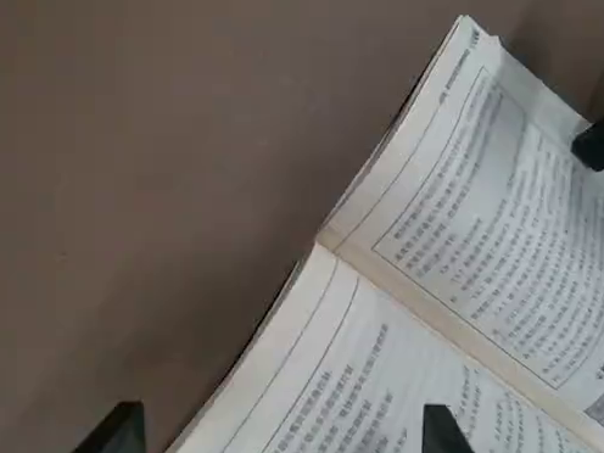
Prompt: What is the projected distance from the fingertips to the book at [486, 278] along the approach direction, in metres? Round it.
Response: 0.07 m

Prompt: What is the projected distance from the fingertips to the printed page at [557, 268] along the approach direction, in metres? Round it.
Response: 0.08 m

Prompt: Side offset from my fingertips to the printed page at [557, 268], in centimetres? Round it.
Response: 13 cm to the right

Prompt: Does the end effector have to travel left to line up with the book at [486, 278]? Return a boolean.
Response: false

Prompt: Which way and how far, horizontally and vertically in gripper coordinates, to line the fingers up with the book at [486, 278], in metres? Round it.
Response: 0.09 m to the right, 0.03 m up

